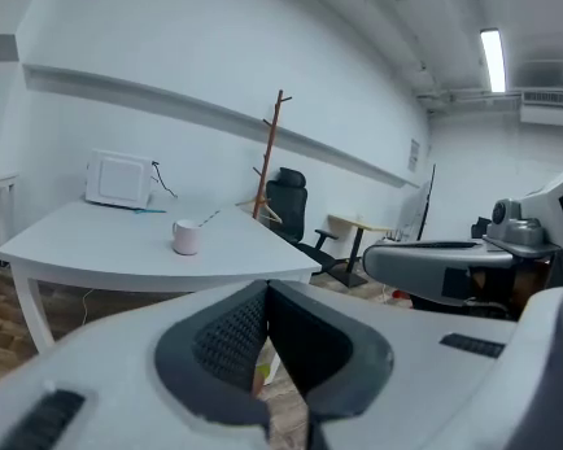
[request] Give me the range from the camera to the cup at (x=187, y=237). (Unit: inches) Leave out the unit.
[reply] 22.1
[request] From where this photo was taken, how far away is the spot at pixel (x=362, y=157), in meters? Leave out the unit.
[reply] 2.215
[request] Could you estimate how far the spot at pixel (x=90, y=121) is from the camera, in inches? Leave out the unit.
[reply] 34.1
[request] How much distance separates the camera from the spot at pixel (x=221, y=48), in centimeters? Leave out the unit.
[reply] 105.8
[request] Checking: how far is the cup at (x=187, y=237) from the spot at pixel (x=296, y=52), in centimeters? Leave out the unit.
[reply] 186.3
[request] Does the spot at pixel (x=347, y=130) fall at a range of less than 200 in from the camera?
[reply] Yes
